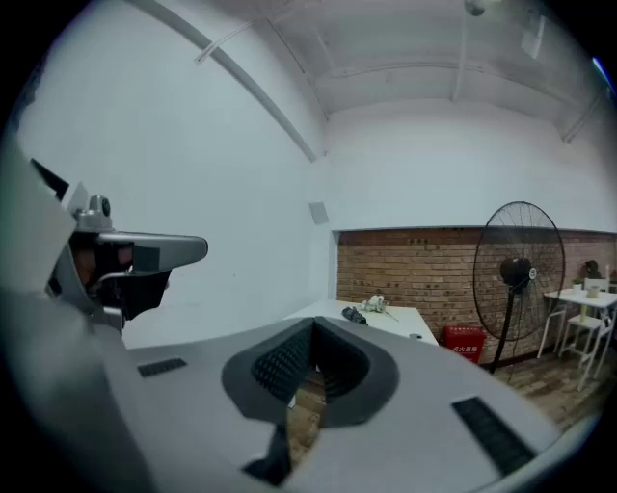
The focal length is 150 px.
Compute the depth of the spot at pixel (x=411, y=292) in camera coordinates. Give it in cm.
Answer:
Around 117.1 cm.
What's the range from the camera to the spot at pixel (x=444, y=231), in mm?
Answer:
Around 1096 mm.
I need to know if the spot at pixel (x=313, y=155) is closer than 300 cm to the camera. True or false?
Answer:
True.
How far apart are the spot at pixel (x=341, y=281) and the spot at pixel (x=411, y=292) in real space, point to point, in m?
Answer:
Around 0.684 m.
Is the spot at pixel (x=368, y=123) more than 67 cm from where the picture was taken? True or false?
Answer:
True.
